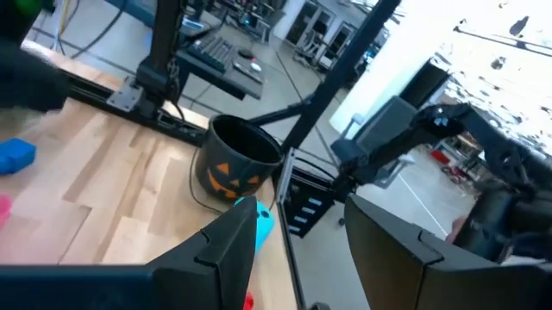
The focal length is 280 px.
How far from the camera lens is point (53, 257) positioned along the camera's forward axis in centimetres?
34.7

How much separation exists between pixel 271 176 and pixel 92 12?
3426mm

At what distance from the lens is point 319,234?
2.261m

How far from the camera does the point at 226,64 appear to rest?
44.03 inches

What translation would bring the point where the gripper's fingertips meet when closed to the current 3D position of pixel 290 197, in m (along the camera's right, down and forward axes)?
(0.026, 0.103, 0.742)

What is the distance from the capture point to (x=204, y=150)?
55.7cm

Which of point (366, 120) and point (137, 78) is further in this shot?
point (366, 120)

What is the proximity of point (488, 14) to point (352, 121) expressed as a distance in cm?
317.0

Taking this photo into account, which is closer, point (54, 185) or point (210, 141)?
point (54, 185)

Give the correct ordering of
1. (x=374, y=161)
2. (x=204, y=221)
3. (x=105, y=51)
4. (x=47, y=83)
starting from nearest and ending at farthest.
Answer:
1. (x=47, y=83)
2. (x=204, y=221)
3. (x=374, y=161)
4. (x=105, y=51)

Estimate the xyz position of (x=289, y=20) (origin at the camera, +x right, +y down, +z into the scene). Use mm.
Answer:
(212, -2666, 5387)

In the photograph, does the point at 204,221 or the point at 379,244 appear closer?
the point at 379,244

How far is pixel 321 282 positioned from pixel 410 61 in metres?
3.679

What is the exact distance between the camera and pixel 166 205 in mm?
512

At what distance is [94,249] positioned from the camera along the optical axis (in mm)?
382

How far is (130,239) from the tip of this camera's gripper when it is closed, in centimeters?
40.5

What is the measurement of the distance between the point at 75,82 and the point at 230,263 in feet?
2.445

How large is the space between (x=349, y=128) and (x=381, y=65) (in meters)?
2.193

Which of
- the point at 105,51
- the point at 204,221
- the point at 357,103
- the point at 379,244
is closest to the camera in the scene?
the point at 379,244

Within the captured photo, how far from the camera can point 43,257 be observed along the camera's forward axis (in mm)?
342

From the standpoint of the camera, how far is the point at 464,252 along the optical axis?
64 millimetres

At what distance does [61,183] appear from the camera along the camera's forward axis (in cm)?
43.3

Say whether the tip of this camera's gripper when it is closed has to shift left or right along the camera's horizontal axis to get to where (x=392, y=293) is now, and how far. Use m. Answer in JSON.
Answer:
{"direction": "right", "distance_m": 0.019}

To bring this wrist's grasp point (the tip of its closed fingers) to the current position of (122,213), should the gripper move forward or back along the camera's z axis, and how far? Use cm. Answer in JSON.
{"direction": "forward", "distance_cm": 34.0}

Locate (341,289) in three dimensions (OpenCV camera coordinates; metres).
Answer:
(0.434, 0.903, 1.897)

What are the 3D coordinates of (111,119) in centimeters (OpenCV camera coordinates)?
(-37.2, -8.6, 62.0)

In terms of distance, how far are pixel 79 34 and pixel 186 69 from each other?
2.181 m
